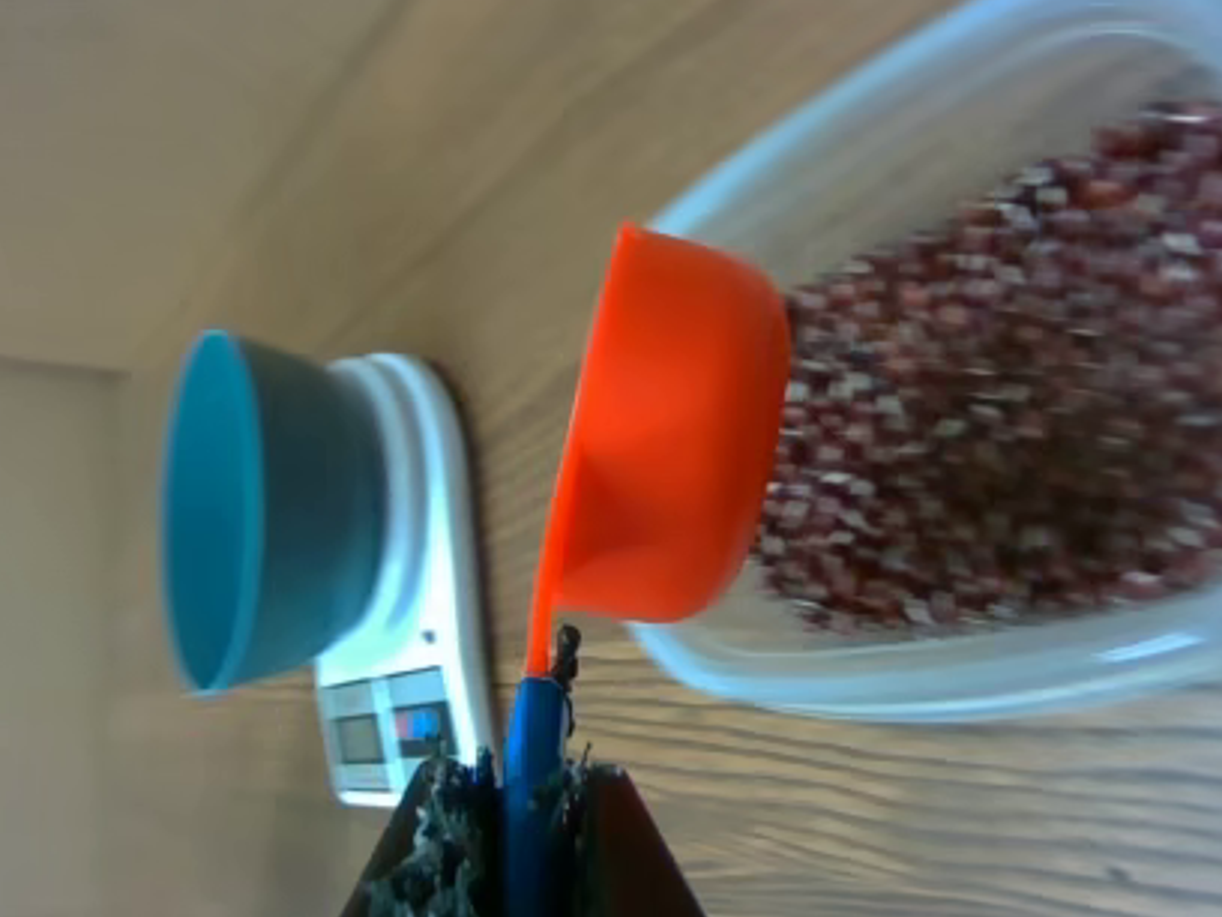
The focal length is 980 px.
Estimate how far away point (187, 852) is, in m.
0.813
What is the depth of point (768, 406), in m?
0.140
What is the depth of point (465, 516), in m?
0.433
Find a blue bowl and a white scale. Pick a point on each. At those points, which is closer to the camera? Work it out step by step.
Blue bowl: at (274, 457), depth: about 38.6 cm
White scale: at (399, 672), depth: about 45.0 cm
Compare the depths: 38.6 < 45.0
Closer to the camera: blue bowl
